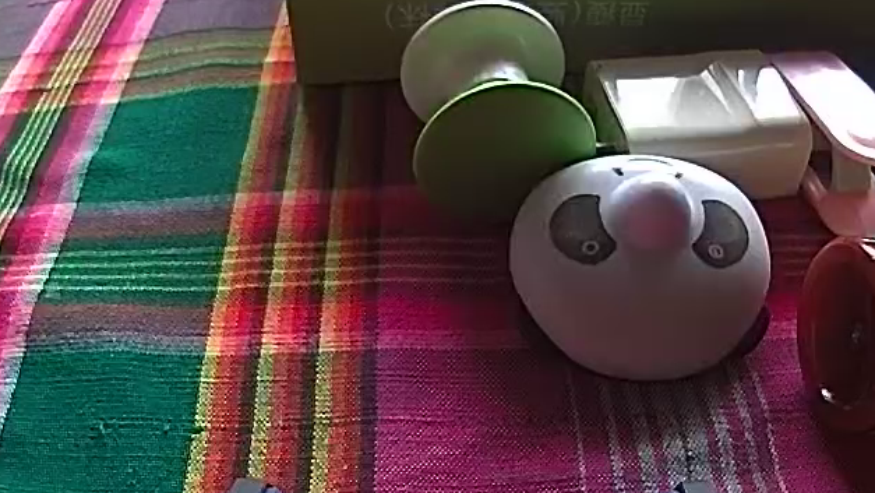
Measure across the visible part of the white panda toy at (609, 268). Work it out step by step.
Real size ≈ 4.4 cm
Opposite edges: (511, 268), (769, 268)
Size in pixels = 769 - 511 = 258 px
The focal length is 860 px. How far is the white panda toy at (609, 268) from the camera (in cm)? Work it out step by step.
Depth = focal length * real size / size in pixels = 860 * 4.4 / 258 = 14.7 cm
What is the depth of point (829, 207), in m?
0.161
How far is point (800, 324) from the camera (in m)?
0.141
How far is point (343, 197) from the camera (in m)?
0.172
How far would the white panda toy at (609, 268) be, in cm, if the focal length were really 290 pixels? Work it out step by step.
Depth = focal length * real size / size in pixels = 290 * 4.4 / 258 = 4.9 cm
